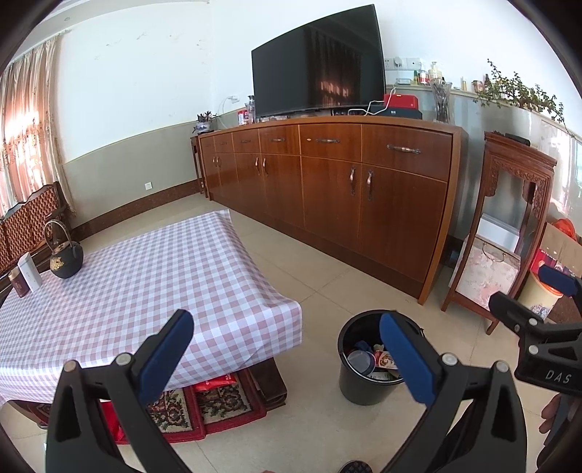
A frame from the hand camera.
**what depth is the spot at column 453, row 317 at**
0.76 m

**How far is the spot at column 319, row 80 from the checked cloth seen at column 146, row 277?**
1.38 m

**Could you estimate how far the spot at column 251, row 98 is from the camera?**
1.69 m

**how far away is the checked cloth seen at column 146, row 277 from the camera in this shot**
0.45 m

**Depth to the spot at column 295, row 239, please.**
1.48 m

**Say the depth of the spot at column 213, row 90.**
2.26 m

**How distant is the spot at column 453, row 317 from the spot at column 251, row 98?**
2.21 m

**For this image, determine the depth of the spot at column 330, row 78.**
1.02 m

